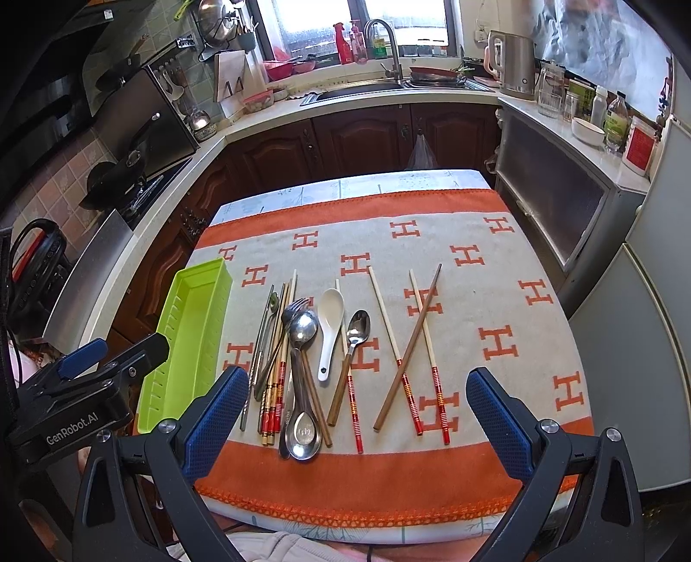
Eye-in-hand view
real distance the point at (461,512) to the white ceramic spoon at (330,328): 27.5 cm
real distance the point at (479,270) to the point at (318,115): 81.7 cm
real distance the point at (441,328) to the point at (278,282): 25.8 cm
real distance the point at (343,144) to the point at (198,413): 103.3 cm
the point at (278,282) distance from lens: 41.2 cm
